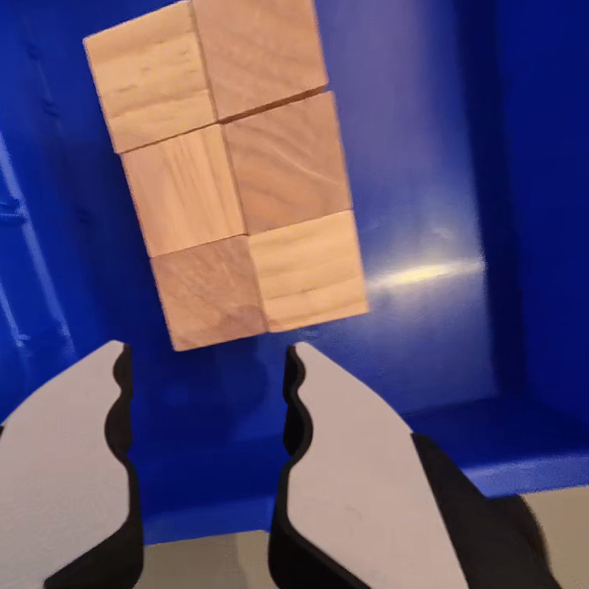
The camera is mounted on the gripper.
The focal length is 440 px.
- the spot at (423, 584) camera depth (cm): 6
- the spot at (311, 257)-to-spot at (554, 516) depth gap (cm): 6
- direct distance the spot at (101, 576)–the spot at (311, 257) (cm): 13
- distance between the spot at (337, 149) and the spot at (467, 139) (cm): 7
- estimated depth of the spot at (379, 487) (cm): 8
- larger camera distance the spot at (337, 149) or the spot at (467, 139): spot at (467, 139)
